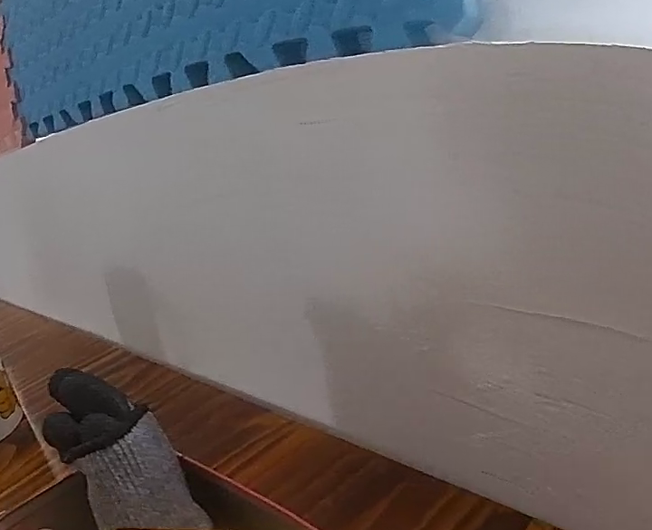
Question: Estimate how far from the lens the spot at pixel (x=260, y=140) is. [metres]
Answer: It's about 0.311 metres away.

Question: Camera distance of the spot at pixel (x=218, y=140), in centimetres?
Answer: I'd say 33.4 centimetres.

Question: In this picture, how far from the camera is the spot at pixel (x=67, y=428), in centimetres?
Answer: It's roughly 21.8 centimetres from the lens.

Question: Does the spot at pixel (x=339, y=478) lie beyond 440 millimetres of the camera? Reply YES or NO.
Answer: NO.

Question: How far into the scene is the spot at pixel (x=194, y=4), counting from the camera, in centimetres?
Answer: Somewhere near 35.7 centimetres.

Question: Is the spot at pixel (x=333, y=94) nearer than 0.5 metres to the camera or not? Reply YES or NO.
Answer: YES.

